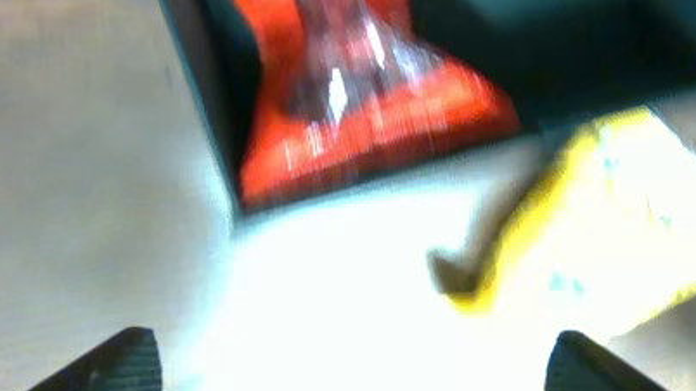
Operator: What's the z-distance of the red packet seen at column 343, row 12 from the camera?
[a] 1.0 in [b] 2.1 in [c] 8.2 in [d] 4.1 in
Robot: [c]
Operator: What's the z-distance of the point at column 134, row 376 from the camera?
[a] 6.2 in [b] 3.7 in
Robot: [b]
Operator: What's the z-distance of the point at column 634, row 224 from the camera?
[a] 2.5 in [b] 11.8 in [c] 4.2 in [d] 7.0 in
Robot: [b]
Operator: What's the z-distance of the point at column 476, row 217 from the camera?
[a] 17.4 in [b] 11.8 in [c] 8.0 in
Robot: [b]
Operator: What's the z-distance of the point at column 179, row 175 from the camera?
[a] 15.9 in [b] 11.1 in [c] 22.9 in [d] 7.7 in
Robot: [b]
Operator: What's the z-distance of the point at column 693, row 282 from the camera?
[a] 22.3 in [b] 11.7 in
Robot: [b]
